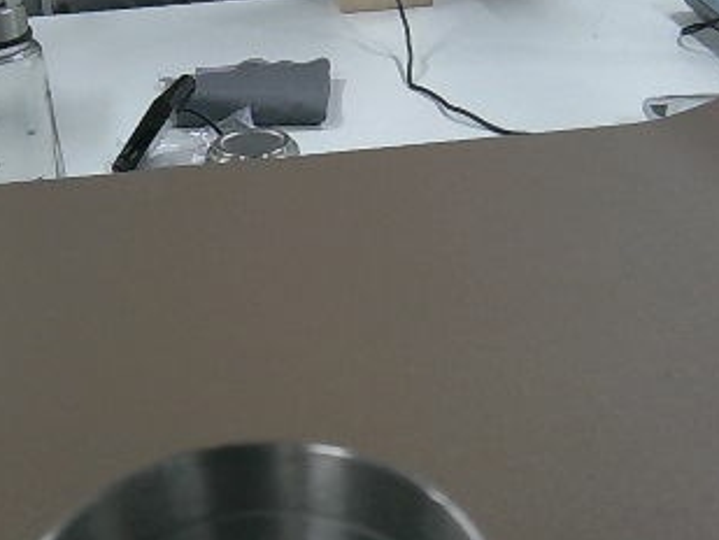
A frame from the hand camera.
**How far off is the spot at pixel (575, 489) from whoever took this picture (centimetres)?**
The spot at pixel (575, 489) sits about 28.9 centimetres away.

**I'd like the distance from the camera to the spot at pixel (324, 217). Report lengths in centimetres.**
About 43.5 centimetres from the camera.

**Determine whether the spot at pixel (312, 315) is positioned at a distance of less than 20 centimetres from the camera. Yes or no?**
No

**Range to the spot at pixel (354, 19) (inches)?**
It's 41.0 inches away.

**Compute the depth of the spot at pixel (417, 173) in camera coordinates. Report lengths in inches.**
Around 18.4 inches.

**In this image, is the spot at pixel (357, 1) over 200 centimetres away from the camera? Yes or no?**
No

